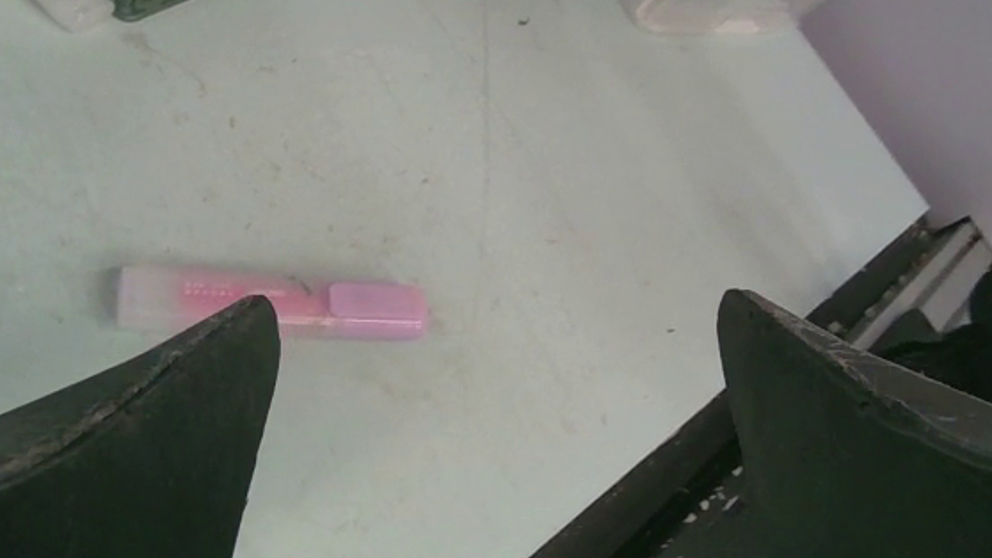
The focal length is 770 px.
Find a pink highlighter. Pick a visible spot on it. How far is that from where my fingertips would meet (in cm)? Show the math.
Where the fingertips would meet: pixel (495, 310), depth ≈ 14.9 cm
Pink highlighter: pixel (168, 295), depth ≈ 26.6 cm
Forward = object depth − fingertip depth = 26.6 − 14.9 = 11.7 cm
Right of the fingertips ≈ -11.5 cm
Down from the fingertips ≈ 0.9 cm
Distance = √(forward² + right² + down²) = √(11.7² + (-11.5)² + 0.9²) = 16.4 cm
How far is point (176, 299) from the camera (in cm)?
26.7
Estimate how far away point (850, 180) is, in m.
0.63
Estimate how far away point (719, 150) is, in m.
0.54
